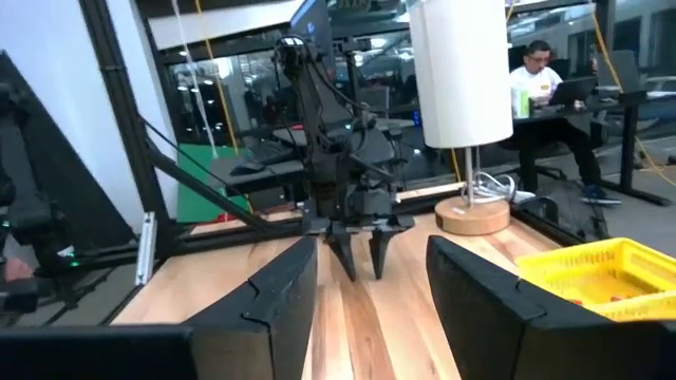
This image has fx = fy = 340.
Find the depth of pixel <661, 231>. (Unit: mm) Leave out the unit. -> 2375
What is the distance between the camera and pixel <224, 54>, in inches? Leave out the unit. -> 134.0
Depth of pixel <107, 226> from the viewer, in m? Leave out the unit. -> 2.766
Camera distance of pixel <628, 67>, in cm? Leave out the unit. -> 292.4
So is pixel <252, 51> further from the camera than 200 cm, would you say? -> Yep
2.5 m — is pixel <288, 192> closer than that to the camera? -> Yep
